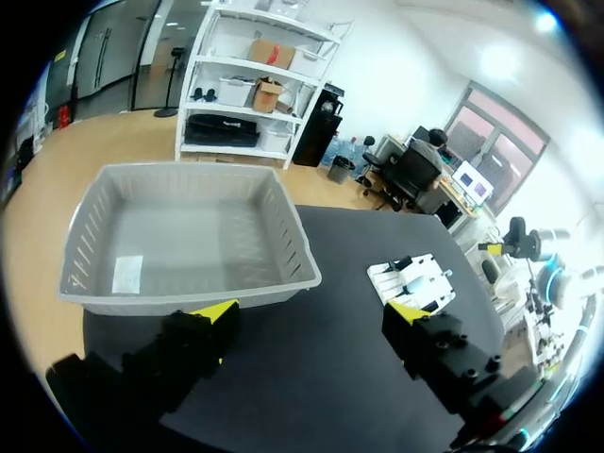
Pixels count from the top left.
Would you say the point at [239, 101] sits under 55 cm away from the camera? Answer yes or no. no
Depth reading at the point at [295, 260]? 27.1 cm
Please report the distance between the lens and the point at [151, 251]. 23.0 cm
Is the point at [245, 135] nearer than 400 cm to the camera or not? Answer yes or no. yes
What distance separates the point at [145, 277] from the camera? 20.2 cm
